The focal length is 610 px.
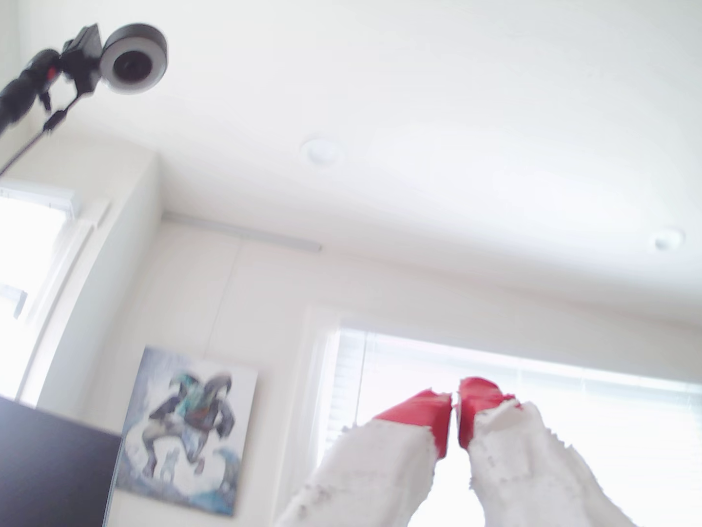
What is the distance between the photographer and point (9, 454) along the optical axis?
0.480 meters

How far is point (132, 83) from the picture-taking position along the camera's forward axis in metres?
0.381

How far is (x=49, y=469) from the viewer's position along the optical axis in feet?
1.587

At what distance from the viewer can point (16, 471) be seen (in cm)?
47.1

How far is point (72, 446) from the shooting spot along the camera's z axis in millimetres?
506

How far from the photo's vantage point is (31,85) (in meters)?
0.345

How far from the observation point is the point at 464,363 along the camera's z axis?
1.287m

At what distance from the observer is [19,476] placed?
46.9 cm
